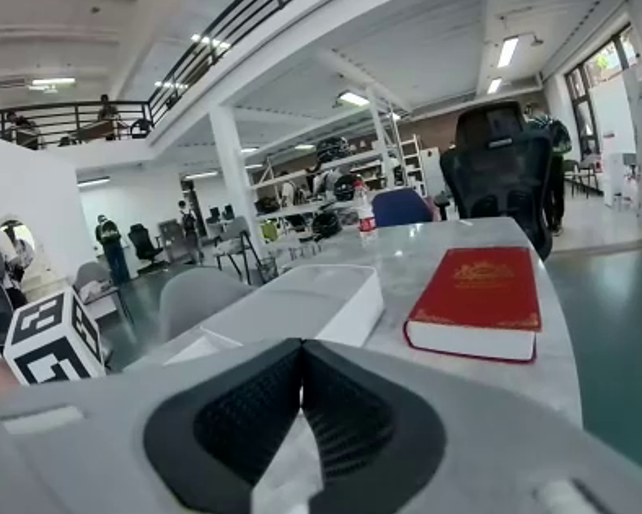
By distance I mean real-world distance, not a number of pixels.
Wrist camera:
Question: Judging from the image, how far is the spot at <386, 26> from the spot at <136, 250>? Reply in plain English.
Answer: The vector from the spot at <386, 26> to the spot at <136, 250> has a length of 5.77 metres.

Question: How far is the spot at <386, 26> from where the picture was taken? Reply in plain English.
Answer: From where the picture was taken, the spot at <386, 26> is about 2.00 metres away.

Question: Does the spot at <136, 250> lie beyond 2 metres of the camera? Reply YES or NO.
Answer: YES

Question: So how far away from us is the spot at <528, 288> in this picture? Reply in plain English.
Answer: The range from the camera to the spot at <528, 288> is 0.30 metres.

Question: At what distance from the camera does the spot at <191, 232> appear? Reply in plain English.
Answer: The distance from the camera to the spot at <191, 232> is 4.98 metres.

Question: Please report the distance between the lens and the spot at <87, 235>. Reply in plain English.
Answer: The depth of the spot at <87, 235> is 2.29 metres.

